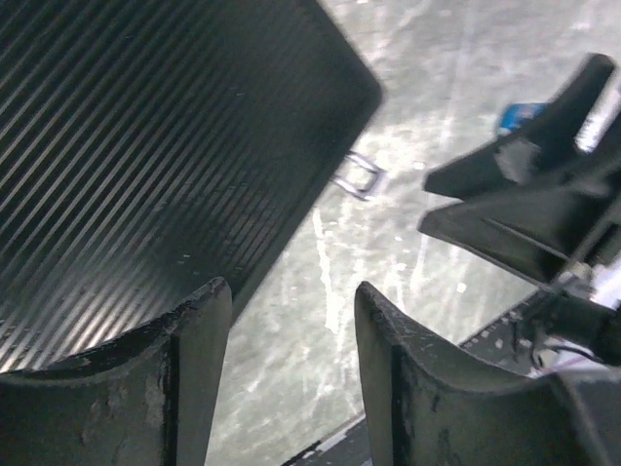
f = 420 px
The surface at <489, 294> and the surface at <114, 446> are 50.2 cm apart.
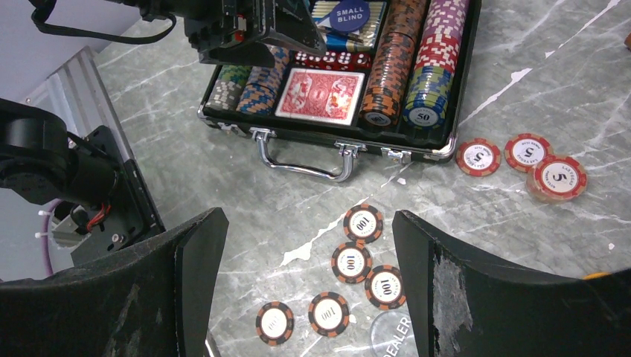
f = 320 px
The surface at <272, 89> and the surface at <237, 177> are 11.2 cm apart.
